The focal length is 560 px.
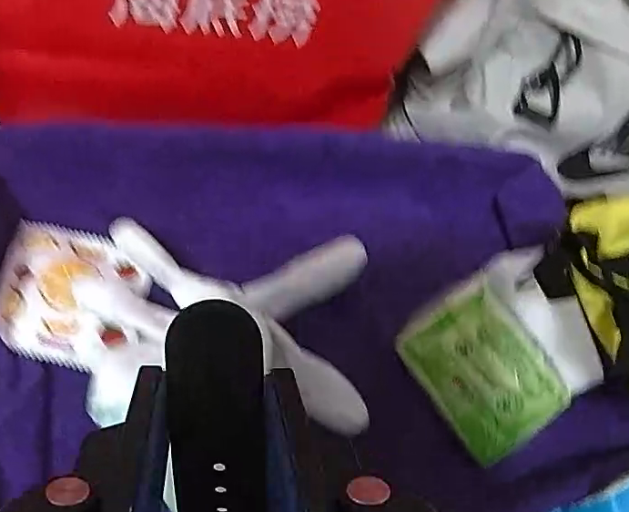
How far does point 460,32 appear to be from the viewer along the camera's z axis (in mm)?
318

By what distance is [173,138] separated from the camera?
0.839 feet

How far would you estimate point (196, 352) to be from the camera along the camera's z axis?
105 millimetres

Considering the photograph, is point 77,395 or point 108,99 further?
point 108,99

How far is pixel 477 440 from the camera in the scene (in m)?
0.234

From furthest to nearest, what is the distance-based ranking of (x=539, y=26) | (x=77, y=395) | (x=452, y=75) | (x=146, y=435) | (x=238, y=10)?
(x=452, y=75)
(x=539, y=26)
(x=238, y=10)
(x=77, y=395)
(x=146, y=435)

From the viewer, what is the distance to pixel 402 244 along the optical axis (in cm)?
31.1

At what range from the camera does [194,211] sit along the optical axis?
0.884ft

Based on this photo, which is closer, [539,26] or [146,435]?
[146,435]

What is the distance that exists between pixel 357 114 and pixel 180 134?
0.359ft

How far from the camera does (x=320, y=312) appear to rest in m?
0.267

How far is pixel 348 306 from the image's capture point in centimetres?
27.5

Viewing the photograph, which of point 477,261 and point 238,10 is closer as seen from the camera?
point 238,10

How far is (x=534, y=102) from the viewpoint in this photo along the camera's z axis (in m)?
0.328

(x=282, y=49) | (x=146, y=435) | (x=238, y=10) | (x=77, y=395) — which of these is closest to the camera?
(x=146, y=435)

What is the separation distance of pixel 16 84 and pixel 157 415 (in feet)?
0.743

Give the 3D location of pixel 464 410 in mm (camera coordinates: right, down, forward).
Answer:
(69, 68, 238)

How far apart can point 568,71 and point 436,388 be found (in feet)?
0.713

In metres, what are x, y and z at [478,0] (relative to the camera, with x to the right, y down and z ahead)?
(0.105, -0.152, 0.306)

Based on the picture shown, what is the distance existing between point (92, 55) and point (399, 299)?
0.649 ft

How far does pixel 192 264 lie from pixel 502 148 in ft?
0.689

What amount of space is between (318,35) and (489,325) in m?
0.160

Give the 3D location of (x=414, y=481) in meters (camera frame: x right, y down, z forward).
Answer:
(0.047, 0.098, 0.231)
